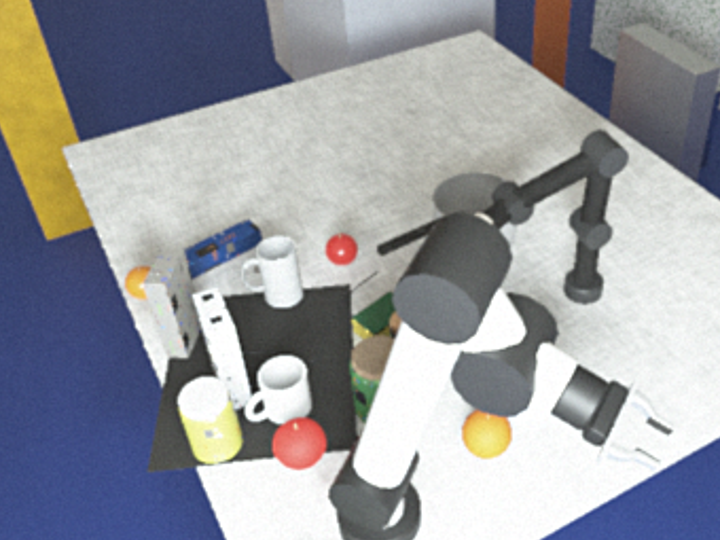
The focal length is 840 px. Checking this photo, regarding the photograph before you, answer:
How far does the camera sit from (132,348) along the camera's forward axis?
2.75 m

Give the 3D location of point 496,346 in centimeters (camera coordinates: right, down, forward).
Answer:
(14.1, 7.8, 85.8)

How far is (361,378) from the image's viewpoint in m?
1.28

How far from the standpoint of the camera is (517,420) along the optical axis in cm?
131.5

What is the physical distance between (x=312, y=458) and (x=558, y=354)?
0.51 m

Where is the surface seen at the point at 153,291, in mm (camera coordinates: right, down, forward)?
(-329, 33, 1398)

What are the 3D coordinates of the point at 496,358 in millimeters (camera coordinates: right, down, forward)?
(139, 90, 848)

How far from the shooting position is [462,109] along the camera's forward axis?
2.05 metres

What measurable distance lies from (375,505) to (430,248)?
42.9cm

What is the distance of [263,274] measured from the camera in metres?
1.53

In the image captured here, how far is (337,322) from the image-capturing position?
1529mm

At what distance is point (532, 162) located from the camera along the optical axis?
1.86 m

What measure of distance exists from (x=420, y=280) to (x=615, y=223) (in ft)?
3.28

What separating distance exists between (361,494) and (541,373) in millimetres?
346

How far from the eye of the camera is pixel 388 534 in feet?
3.83

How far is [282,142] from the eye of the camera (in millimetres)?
1996
